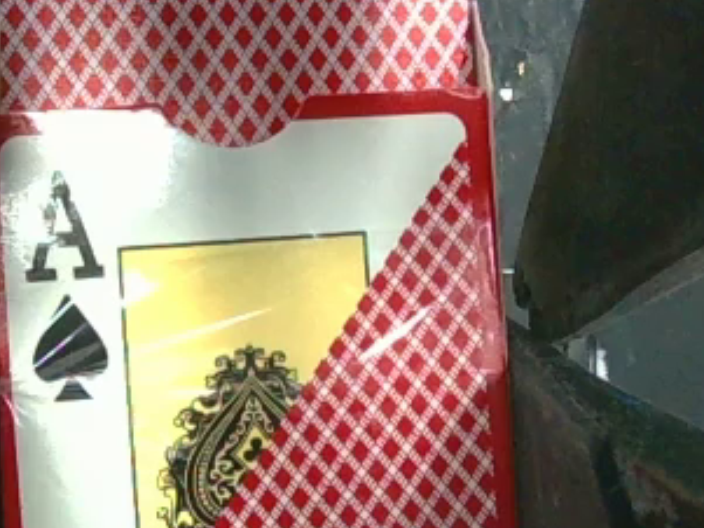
Q: Need depth of pixel <588, 92> from the camera. (in inches)
A: From the viewpoint of this photo, pixel <588, 92> is 5 inches away.
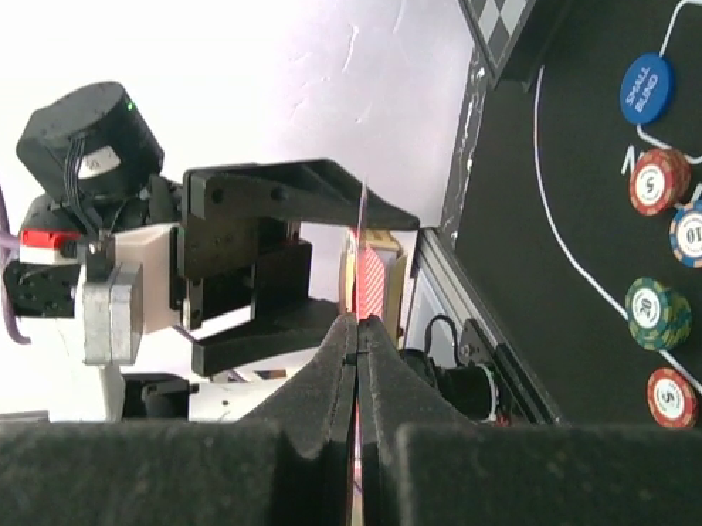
Q: Need depth of pixel <539, 142> from the camera. (in inches)
A: From the viewpoint of this photo, pixel <539, 142> is 21 inches away.
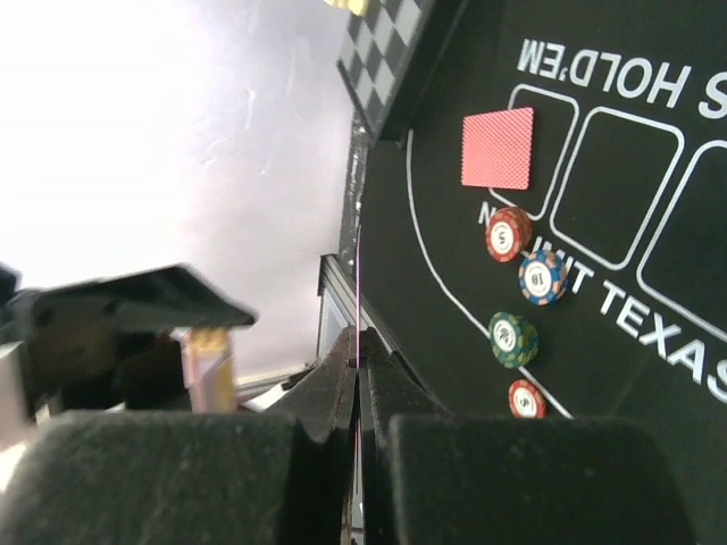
Q: Need depth of pixel <648, 209> from the camera. (in inches)
A: From the viewpoint of this photo, pixel <648, 209> is 11 inches away.
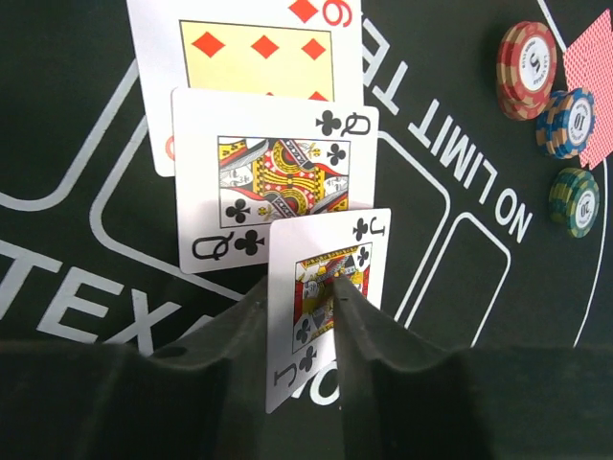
Q: Need depth of pixel <54, 62> from the camera. (in inches)
A: From the viewpoint of this photo, pixel <54, 62> is 4 inches away.
